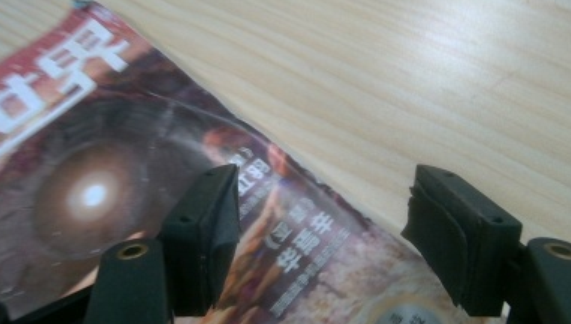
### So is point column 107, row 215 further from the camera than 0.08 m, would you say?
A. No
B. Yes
B.

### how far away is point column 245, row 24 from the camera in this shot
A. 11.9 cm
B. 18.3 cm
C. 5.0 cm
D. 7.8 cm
B.

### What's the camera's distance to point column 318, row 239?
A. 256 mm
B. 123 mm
B.

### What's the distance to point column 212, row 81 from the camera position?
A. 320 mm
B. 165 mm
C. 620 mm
B.

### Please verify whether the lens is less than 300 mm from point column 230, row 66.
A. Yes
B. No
A.

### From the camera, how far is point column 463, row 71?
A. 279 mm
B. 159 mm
B.

